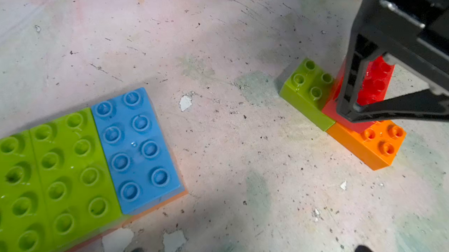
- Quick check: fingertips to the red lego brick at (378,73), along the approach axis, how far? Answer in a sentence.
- The approach depth from the fingertips to the red lego brick at (378,73) is about 94 millimetres.
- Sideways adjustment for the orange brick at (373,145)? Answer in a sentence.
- The arm's lateral step to align the jaws with the orange brick at (373,145) is 90 millimetres right.
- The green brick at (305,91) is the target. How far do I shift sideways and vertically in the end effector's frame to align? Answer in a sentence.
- To center the green brick at (305,91) on the tool axis, the gripper moves 42 millimetres right and 22 millimetres up.
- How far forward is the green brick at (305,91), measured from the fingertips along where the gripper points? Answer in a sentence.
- Ignoring sideways offset, the green brick at (305,91) is ahead of the fingertips along the gripper's pointing direction by 106 millimetres.
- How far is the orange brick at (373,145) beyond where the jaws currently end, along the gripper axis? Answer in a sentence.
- The fingertips would draw even with the orange brick at (373,145) after a forward move of 83 millimetres.
